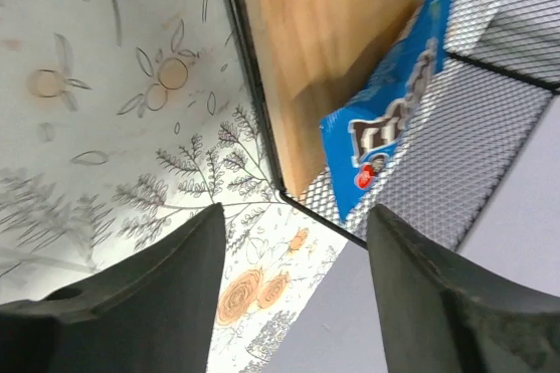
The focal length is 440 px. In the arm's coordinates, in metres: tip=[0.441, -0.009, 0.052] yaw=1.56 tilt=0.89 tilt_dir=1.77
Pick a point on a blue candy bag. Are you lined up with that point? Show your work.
Blue candy bag: pixel (363, 129)
Going straight down, the gripper lands at: (195, 150)
Gap right in the image ≈ 0.060 m
Gap up in the image ≈ -0.006 m, after correcting for the viewing angle (in raw pixels, the point is above the landing spot)
Image right, in the arm's axes = (cos(yaw), sin(yaw)) = (cos(1.56), sin(1.56)) = (0.011, 1.000)
Image up, in the arm's axes = (-sin(yaw), cos(yaw)) = (-1.000, 0.011)
Move = gap right × image right + gap up × image up = 0.060 × (0.011, 1.000) + (-0.006) × (-1.000, 0.011) = (0.007, 0.060) m
Target = tip + move = (0.441, -0.009) + (0.007, 0.060) = (0.448, 0.051) m
Length of the move = √(0.007² + 0.060²) = 0.060 m
Lined up (within 0.02 m)? 0.060 ≥ 0.02, so no
